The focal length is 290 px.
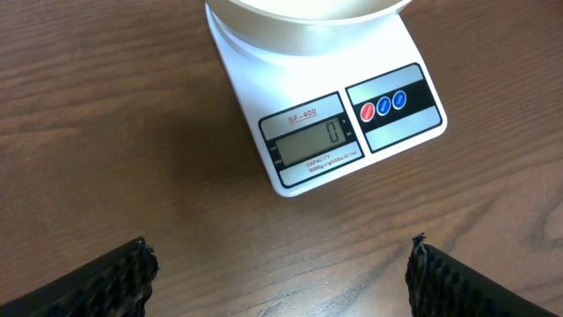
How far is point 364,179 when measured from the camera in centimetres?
23.0

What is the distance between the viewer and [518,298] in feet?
0.21

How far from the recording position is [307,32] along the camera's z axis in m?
0.15

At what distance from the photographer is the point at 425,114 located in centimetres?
22.7

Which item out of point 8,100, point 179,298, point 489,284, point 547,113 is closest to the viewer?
point 489,284

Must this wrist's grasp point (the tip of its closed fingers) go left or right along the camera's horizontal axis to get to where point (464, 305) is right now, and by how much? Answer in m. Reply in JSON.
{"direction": "right", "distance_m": 0.048}

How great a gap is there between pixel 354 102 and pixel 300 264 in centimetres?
13.0

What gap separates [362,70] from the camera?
0.23 meters

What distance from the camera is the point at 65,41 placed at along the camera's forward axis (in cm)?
23.8

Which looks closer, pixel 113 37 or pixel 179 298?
pixel 179 298

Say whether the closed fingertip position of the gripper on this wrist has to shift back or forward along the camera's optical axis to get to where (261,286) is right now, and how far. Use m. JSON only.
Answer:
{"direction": "forward", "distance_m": 0.114}

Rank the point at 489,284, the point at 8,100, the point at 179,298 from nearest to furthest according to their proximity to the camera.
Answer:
the point at 489,284, the point at 179,298, the point at 8,100

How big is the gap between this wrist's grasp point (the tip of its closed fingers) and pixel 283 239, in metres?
0.12

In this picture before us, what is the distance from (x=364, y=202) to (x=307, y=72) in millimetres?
111

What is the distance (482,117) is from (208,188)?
0.794 ft

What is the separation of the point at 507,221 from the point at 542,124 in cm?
9.6

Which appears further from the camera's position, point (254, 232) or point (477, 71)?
point (477, 71)

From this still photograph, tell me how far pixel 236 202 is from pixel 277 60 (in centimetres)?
11.0

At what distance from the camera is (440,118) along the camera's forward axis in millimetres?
228

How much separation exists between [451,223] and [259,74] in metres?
0.19

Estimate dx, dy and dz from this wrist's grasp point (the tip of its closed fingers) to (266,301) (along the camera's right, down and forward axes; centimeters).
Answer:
(-1.2, 7.0, 11.2)

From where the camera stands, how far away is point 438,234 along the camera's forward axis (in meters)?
0.23

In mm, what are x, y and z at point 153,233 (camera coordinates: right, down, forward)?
(-97, 56, 211)

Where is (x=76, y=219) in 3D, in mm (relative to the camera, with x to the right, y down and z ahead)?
(-154, 45, 210)

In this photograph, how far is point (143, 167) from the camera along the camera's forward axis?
0.724ft

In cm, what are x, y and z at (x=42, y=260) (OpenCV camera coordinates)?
(-17.3, 7.3, 20.2)
